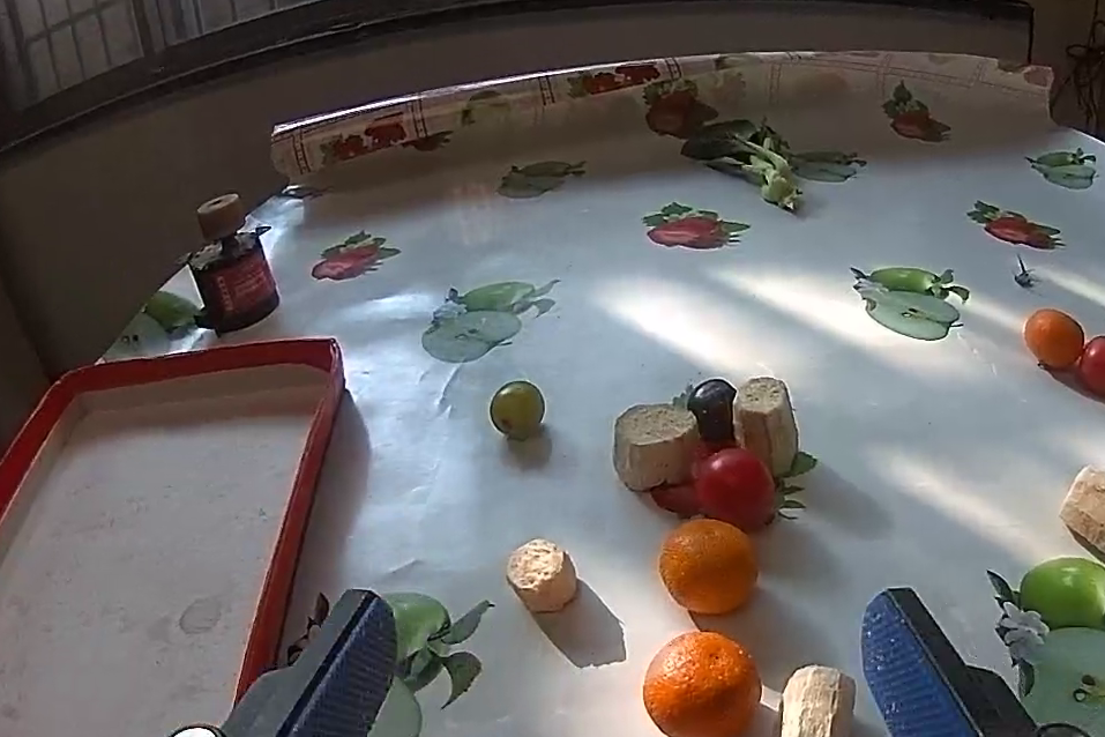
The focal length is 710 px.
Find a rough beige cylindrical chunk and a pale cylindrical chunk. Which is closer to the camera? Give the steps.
Rough beige cylindrical chunk: at (652, 438), depth ≈ 29.2 cm
Pale cylindrical chunk: at (820, 699), depth ≈ 19.5 cm
Depths: 19.5 < 29.2
Closer: pale cylindrical chunk
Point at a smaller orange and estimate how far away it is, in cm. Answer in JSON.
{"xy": [704, 678], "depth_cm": 19.8}
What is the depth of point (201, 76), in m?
1.317
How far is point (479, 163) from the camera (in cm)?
69.4
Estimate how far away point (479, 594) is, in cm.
26.7
